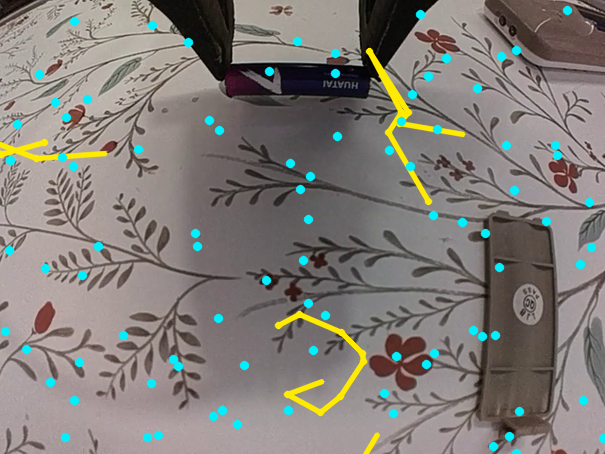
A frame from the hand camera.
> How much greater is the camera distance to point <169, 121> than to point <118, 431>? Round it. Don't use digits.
three centimetres
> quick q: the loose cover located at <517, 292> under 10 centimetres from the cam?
yes
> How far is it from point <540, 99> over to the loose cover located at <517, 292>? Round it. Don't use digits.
nine centimetres
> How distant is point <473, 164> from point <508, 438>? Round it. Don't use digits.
eight centimetres
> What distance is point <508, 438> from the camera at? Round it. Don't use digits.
six centimetres
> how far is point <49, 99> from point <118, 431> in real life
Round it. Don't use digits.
fourteen centimetres
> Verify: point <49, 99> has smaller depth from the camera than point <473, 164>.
no
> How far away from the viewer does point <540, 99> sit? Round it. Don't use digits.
ten centimetres
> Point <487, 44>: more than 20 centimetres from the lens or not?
no
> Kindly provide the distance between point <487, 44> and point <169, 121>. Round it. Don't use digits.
fourteen centimetres
